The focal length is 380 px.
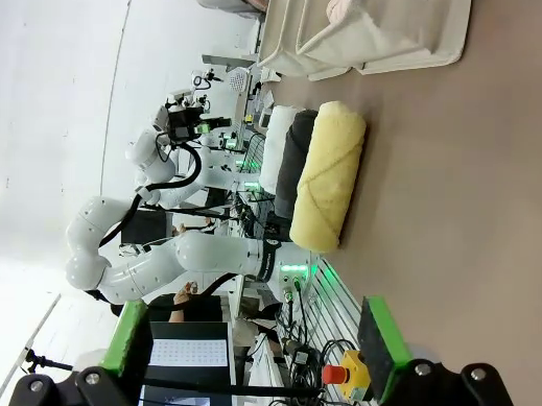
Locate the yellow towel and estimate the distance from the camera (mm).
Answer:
[329, 173], 547 mm

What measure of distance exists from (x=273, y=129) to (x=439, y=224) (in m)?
0.598

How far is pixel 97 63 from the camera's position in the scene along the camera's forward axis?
12.641ft

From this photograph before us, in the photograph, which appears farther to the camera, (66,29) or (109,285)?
(66,29)

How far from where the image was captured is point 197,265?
1048mm

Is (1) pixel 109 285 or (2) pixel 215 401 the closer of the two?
(1) pixel 109 285

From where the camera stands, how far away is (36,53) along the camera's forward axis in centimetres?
360.5

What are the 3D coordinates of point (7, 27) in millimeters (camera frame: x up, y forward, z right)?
(2141, 3400, -3161)

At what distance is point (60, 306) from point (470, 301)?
4.012 metres

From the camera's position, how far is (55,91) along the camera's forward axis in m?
3.801

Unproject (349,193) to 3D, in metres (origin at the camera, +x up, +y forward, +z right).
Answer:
(0.014, 0.560, 0.118)

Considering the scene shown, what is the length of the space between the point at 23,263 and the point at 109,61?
8.574 ft

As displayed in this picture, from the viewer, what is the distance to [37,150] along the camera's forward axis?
12.865ft

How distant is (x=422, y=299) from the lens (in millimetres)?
361

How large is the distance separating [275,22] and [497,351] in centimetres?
82.5

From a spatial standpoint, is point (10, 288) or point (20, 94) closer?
point (10, 288)

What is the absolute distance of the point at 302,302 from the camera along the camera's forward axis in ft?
3.580

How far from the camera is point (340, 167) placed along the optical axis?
0.541m
